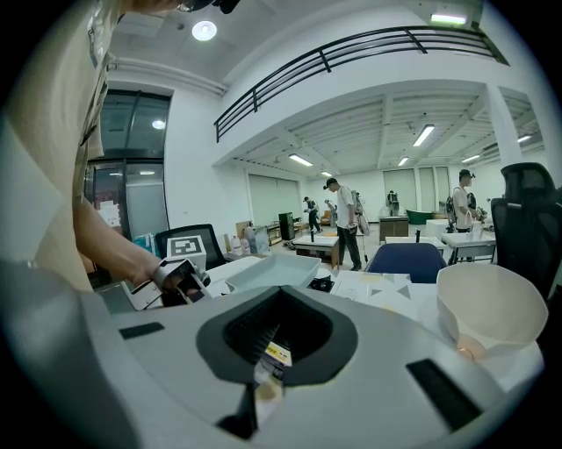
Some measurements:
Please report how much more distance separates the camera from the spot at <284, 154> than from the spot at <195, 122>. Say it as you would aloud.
one hundred eighteen centimetres

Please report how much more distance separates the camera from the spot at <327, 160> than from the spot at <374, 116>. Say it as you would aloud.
two hundred thirty-seven centimetres

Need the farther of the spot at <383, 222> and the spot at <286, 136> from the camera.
the spot at <383, 222>

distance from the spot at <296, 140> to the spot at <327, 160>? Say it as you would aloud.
one hundred ninety-four centimetres

